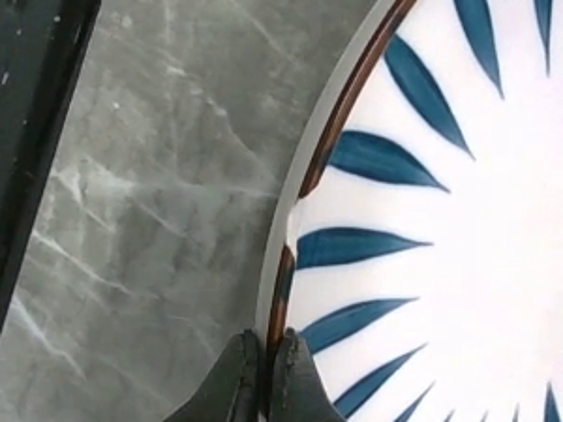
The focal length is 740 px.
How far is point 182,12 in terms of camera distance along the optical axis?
20.5 cm

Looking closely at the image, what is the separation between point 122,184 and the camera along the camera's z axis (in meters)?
0.212

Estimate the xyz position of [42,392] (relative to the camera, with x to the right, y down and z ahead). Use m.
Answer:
(-0.073, 0.055, 0.222)

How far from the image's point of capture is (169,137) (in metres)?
0.212

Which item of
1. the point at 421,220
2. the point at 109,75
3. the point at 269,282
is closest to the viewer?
the point at 269,282

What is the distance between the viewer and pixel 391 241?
0.173m

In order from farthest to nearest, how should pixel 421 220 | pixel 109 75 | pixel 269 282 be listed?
pixel 109 75
pixel 421 220
pixel 269 282

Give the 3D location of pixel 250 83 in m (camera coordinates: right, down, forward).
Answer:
(-0.009, -0.036, 0.213)

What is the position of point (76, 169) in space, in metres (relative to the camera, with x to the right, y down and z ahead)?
(-0.057, -0.011, 0.209)

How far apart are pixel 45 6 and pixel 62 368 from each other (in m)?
0.104

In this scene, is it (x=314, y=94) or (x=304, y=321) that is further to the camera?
(x=314, y=94)

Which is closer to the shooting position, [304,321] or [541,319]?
[304,321]

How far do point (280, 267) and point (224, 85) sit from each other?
3.26 inches

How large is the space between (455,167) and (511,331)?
0.206ft

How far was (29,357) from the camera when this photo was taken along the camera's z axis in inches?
8.59

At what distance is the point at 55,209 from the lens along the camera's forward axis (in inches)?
8.26

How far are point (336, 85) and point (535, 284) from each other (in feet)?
0.357

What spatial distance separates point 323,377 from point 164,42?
0.101 meters

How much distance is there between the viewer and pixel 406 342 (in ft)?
0.609

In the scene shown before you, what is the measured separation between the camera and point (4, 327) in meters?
0.215

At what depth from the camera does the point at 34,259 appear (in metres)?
0.212

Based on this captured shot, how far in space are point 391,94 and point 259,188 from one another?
7.1cm

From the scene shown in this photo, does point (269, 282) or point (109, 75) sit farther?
point (109, 75)
